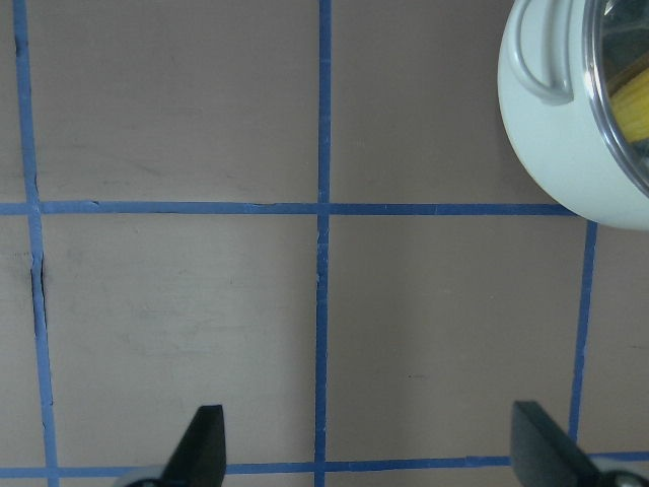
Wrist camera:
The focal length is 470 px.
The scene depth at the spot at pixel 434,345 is 43 cm.
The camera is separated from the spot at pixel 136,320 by 41 cm.
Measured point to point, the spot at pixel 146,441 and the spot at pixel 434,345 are 27 cm apart.
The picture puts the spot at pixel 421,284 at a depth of 42 cm.
